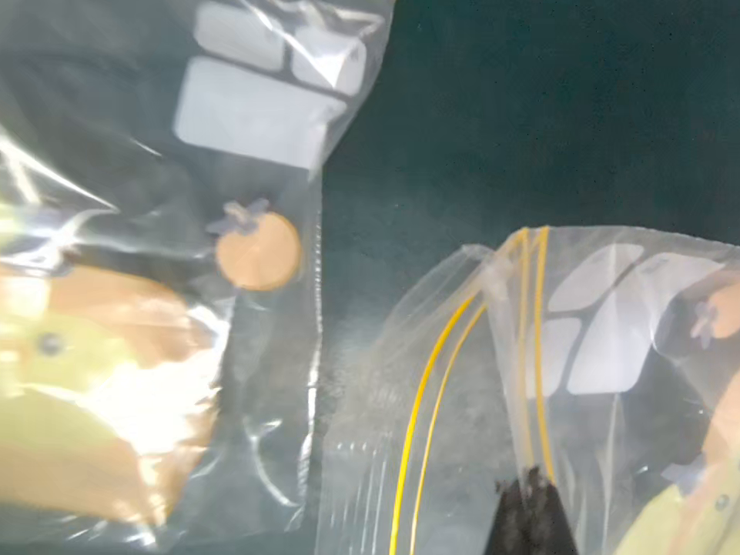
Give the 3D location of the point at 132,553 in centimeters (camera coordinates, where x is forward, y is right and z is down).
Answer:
(24.4, -8.4, 9.6)

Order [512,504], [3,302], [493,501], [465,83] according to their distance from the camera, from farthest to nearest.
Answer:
[465,83]
[3,302]
[493,501]
[512,504]

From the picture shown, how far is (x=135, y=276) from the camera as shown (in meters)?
0.172

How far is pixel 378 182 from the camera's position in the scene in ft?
0.667

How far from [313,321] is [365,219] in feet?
0.132

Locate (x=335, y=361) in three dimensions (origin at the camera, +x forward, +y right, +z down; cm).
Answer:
(21.6, -1.0, 2.9)

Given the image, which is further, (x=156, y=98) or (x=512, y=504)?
(x=156, y=98)

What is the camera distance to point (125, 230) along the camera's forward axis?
0.170 m

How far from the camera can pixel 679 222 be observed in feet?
0.622

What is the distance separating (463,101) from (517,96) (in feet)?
0.070

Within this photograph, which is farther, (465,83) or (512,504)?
(465,83)

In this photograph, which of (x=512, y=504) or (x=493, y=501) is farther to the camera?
(x=493, y=501)

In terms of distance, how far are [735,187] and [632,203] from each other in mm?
46

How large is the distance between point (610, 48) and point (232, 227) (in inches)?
6.02

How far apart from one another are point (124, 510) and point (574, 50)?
0.757 feet

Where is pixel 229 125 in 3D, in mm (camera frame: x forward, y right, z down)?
(190, -44, -48)

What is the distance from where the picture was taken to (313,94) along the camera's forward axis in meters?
0.192

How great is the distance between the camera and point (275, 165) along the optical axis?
0.641 ft

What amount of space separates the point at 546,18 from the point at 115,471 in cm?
21.1

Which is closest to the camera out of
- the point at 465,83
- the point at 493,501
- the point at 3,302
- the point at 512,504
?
the point at 512,504

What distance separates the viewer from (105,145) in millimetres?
166

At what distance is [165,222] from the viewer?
17.4 cm

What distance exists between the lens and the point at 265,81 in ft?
0.617
